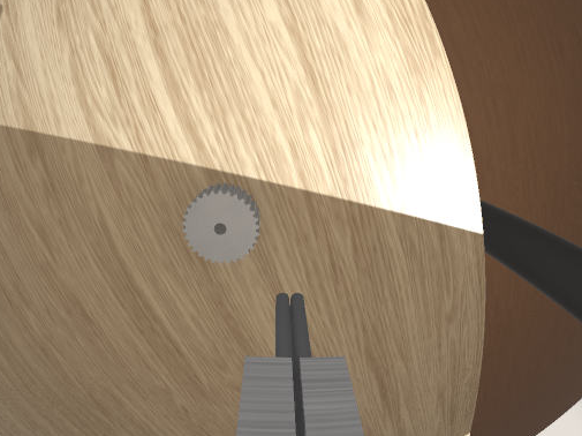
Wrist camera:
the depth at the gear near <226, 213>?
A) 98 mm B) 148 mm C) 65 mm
B
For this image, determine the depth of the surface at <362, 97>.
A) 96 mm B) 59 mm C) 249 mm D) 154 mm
D
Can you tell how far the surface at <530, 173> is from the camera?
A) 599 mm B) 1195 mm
B
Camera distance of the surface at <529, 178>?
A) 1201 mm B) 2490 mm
A
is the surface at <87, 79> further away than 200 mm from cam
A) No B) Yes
A
